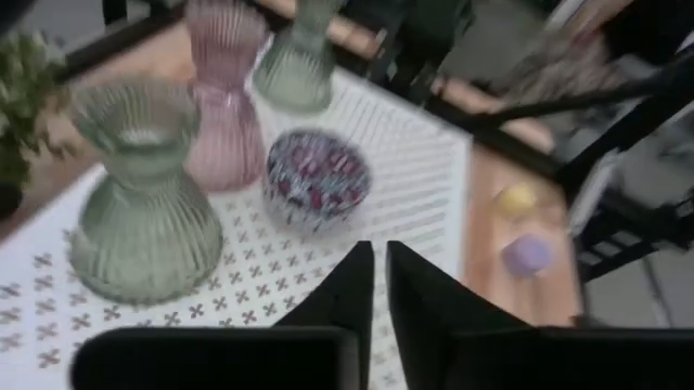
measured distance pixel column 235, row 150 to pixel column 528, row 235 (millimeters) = 410
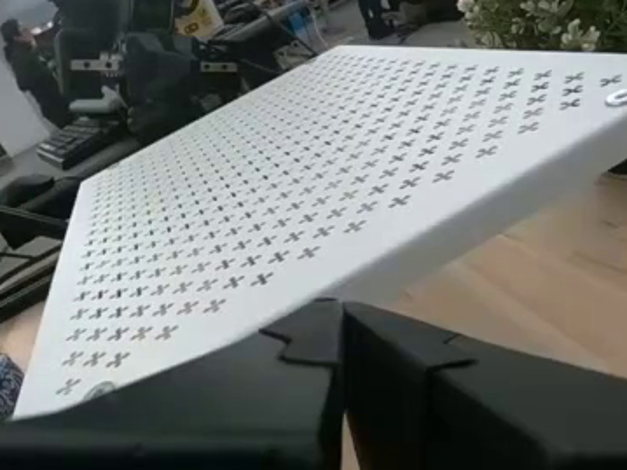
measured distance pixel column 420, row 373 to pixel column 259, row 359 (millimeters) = 18
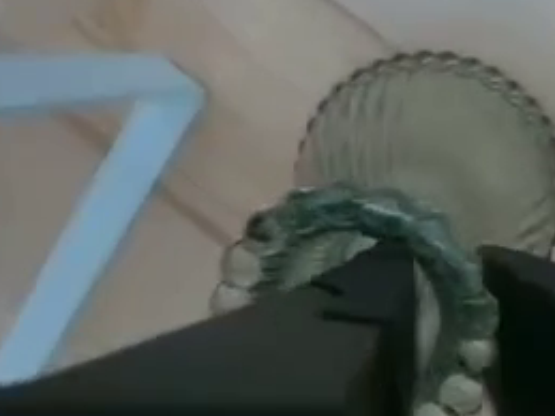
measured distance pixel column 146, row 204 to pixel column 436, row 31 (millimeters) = 85
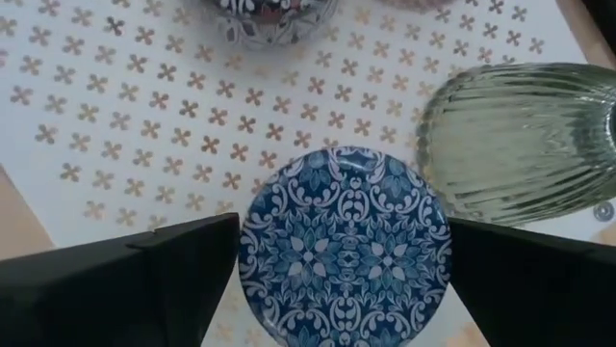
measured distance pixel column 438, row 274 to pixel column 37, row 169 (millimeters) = 142
